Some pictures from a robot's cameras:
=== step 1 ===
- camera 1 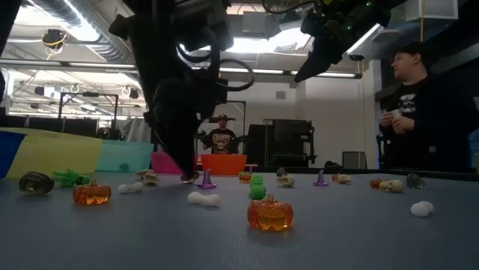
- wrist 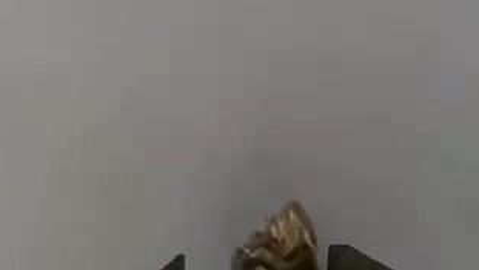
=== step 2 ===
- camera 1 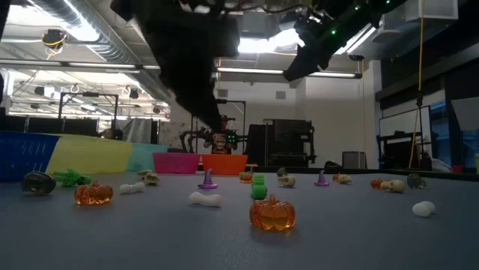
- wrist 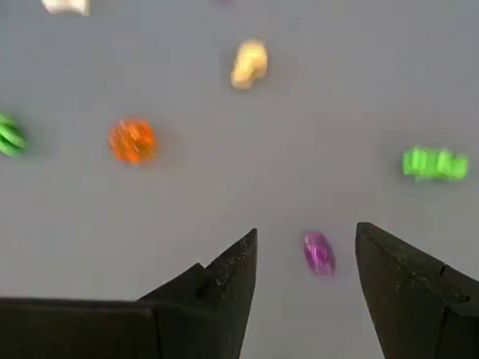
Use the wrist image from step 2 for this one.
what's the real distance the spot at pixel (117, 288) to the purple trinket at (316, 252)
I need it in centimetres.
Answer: Roughly 10.4 cm.
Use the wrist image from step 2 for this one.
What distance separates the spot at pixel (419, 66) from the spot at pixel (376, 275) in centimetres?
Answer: About 14.9 cm, straight-line.
